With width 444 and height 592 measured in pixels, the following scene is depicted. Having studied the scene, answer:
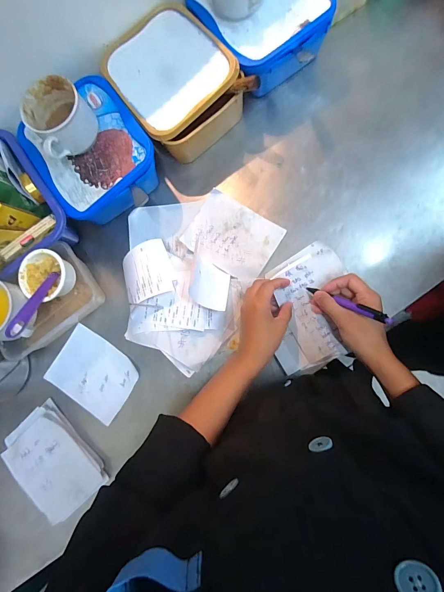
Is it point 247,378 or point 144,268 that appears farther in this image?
point 144,268

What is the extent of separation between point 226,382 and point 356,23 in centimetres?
62.2

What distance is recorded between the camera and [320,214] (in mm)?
492

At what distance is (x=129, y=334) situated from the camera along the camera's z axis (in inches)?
18.87

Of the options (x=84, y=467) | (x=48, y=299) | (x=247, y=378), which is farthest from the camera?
(x=84, y=467)

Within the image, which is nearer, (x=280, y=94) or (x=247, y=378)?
(x=247, y=378)

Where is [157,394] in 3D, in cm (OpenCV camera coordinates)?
(-10.2, 15.6, 49.1)

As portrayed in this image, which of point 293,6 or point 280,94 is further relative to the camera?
point 280,94

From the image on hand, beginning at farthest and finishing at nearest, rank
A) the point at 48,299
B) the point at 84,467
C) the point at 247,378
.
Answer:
1. the point at 84,467
2. the point at 48,299
3. the point at 247,378

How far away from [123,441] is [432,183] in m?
0.621

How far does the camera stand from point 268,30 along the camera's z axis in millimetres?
455

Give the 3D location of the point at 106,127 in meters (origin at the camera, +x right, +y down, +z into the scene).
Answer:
(-0.176, -0.257, 0.477)

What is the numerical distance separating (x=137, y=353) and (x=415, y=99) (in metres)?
0.596

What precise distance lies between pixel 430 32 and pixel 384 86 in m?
0.115

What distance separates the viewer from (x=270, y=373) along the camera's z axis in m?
0.467

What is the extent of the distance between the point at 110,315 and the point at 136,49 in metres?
0.420

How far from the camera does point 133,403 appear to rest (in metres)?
0.495

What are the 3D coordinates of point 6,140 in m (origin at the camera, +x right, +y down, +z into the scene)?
(-0.332, -0.240, 0.481)

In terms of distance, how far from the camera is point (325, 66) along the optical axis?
0.518m

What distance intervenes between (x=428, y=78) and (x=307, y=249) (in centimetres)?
33.3

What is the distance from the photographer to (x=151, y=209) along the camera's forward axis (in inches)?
20.61

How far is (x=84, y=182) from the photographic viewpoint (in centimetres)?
47.1

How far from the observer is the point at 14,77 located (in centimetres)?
46.2
